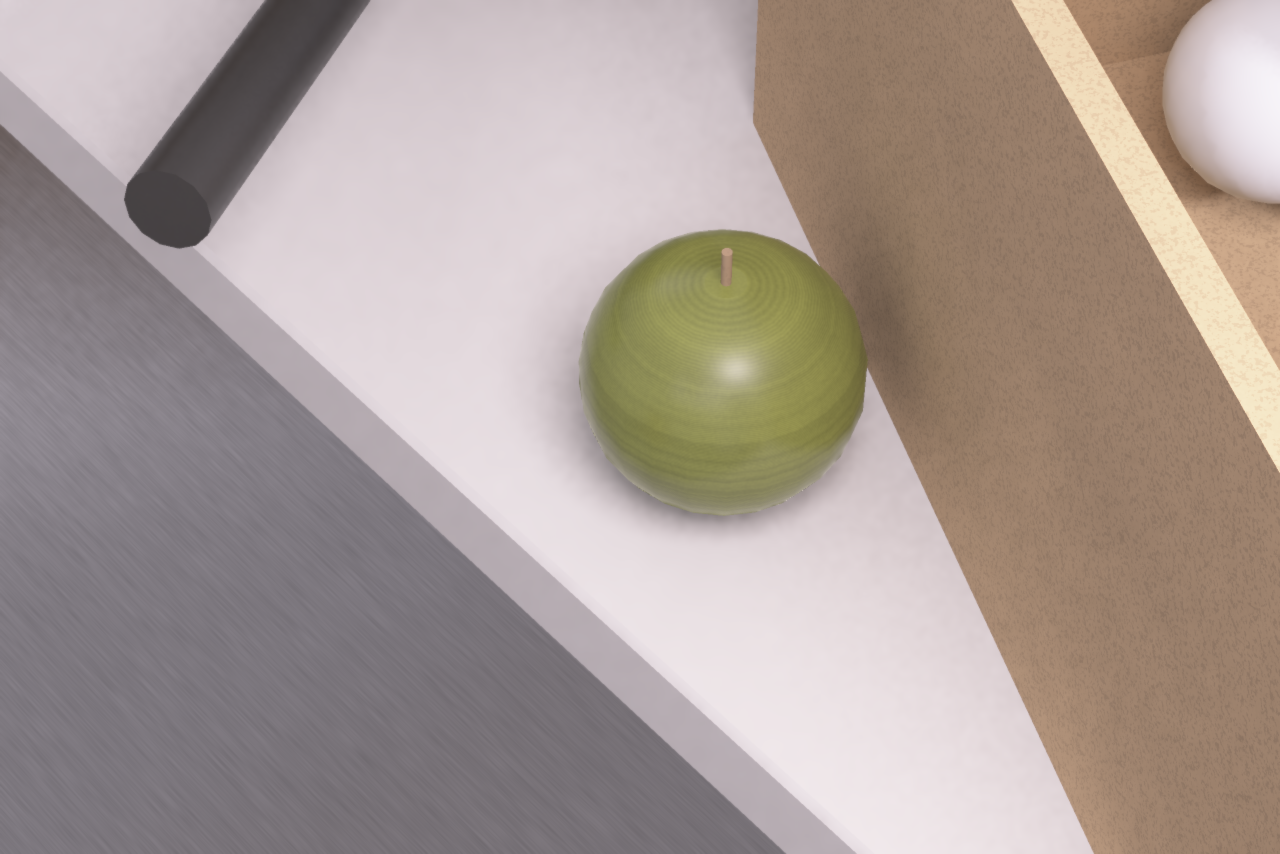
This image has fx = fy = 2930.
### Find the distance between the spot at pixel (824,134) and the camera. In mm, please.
roughly 728mm

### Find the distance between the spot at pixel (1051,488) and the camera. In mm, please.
roughly 620mm

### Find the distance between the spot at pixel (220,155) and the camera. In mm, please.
roughly 688mm

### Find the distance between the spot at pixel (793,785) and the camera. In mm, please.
roughly 661mm

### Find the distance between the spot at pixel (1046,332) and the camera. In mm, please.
roughly 600mm

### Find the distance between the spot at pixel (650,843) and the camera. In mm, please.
roughly 1513mm

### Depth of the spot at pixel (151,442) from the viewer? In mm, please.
roughly 1682mm

